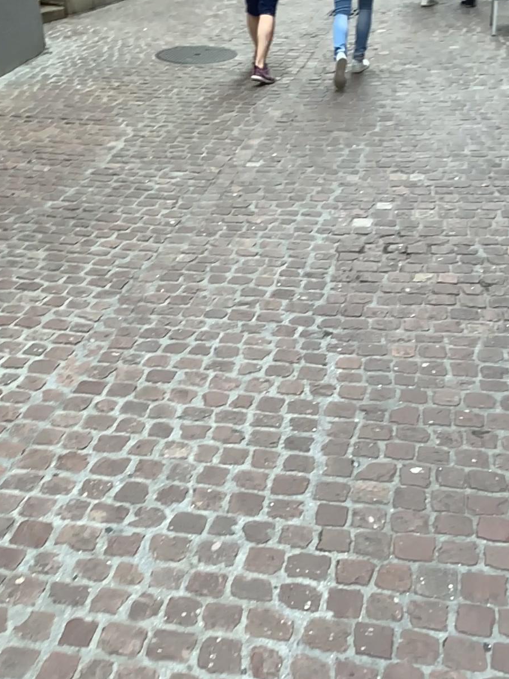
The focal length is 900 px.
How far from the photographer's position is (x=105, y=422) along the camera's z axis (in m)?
2.82

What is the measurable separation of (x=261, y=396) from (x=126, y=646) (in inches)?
43.9

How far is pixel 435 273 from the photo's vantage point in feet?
12.3

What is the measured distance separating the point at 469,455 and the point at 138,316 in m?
1.45

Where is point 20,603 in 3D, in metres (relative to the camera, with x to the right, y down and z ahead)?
(-0.56, 0.63, 2.11)

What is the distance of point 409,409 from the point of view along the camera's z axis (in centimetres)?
284

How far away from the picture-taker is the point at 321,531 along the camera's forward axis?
2322mm

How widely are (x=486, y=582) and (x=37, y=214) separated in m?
3.15

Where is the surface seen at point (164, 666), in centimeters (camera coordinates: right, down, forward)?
(-20, 71, 192)

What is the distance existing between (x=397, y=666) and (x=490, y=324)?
5.56 feet

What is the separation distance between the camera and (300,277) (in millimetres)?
3757

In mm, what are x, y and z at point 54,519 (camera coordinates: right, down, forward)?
(-540, 485, 2396)

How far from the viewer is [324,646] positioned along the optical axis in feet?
6.48

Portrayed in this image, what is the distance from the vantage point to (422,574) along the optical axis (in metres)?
2.17

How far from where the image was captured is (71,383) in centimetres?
304

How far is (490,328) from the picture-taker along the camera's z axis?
130 inches
